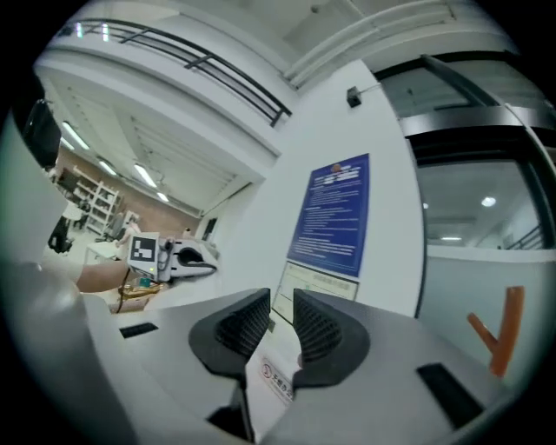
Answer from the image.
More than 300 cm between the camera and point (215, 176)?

No.

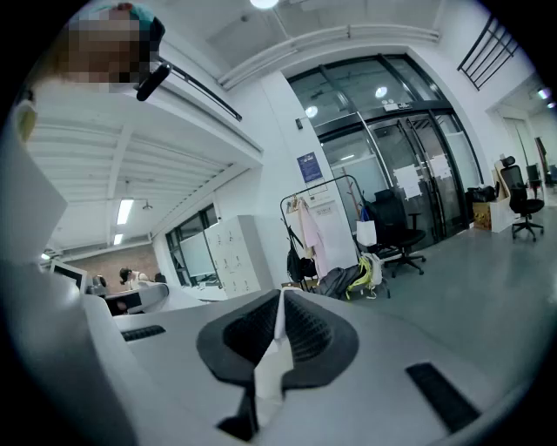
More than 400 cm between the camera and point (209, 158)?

No.

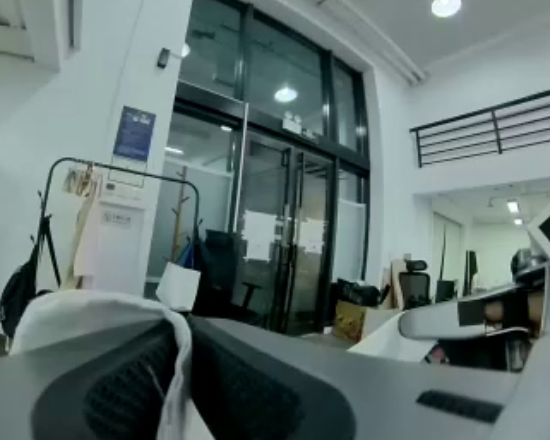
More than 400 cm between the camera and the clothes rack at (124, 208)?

No.

